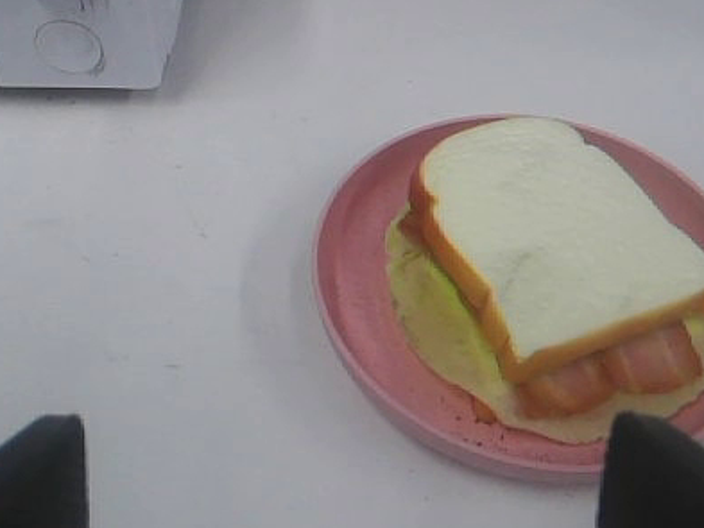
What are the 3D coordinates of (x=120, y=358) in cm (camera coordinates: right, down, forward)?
(-10.8, 4.4, 42.0)

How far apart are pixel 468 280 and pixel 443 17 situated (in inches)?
10.19

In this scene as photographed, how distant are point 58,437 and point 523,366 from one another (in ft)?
0.936

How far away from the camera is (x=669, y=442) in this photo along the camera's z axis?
4.24 inches

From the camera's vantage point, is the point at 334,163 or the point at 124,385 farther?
the point at 334,163

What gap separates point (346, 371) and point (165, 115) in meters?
0.204

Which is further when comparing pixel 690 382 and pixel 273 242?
pixel 273 242

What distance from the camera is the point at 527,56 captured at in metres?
0.566

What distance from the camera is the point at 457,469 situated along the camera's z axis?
1.273ft

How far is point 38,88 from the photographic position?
53.7cm

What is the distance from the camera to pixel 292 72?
55.2 centimetres

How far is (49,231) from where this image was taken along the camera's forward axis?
1.535ft

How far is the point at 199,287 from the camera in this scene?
1.464 feet

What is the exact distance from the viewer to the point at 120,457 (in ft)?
1.275

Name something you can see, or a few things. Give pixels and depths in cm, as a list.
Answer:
- sandwich [565, 255]: 39.7 cm

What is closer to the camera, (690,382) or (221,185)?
(690,382)

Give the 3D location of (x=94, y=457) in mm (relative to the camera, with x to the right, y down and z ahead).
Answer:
(-111, 83, 388)

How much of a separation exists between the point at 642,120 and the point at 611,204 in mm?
138
